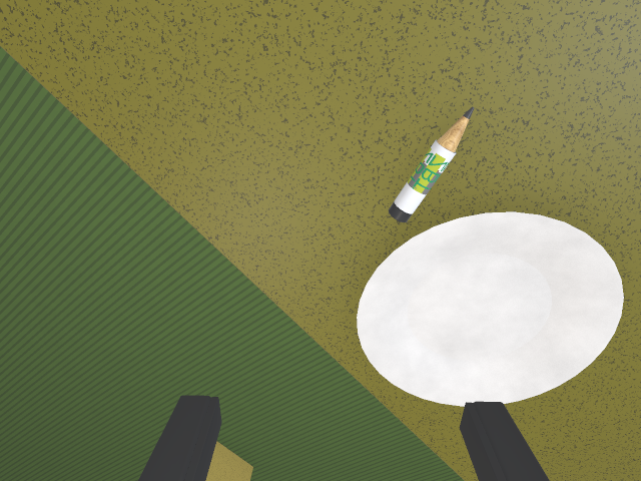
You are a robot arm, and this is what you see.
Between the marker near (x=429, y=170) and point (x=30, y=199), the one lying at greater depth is point (x=30, y=199).
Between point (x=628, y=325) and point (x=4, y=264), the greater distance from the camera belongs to point (x=4, y=264).
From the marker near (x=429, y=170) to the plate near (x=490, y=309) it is 0.5 feet.
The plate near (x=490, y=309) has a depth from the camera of 1.2 feet.
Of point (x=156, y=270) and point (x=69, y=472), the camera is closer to point (x=156, y=270).
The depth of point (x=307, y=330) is 1.3 feet.
